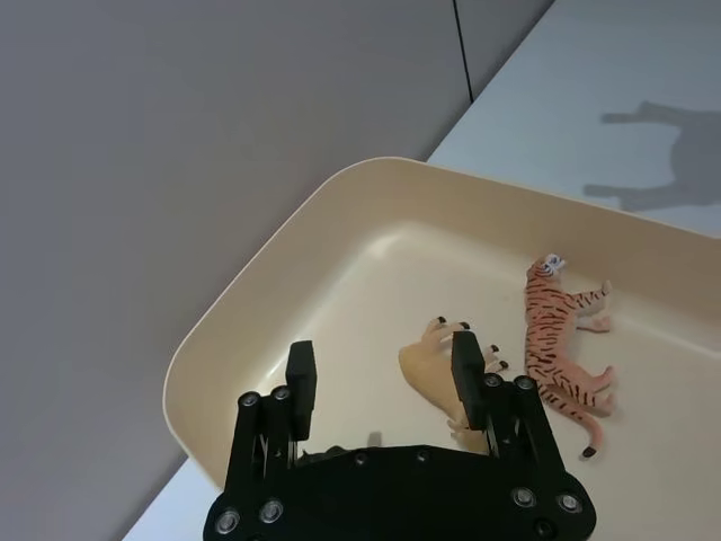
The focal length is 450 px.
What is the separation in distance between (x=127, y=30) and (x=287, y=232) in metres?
0.152

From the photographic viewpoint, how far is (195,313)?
297mm

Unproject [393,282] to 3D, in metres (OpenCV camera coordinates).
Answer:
(0.027, 0.008, 0.357)

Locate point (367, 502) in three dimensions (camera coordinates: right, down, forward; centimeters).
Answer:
(0.2, 5.7, 11.0)

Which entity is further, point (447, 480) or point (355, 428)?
point (355, 428)

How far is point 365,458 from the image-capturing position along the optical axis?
123 millimetres

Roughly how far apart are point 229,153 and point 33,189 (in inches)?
4.15

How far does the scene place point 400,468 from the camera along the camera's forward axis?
0.120 m

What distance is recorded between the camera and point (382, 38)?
1.099ft

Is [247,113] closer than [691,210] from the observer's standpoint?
Yes

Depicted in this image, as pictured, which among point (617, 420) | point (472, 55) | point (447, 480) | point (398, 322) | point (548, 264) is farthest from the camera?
point (472, 55)

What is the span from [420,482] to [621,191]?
0.342 meters

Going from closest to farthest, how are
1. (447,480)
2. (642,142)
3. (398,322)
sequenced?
(447,480) < (398,322) < (642,142)

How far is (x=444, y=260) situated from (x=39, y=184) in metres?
0.266

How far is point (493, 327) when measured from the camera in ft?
1.033

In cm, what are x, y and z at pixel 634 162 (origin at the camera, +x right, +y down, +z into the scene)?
(23.7, -9.4, 37.8)

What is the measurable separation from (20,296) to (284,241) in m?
0.156

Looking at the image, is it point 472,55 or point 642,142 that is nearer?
point 642,142

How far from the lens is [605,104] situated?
0.428m

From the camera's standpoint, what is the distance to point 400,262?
1.201ft

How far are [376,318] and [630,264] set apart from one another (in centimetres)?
17.4

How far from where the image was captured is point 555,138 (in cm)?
41.4

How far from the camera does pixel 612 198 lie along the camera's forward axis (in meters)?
0.360
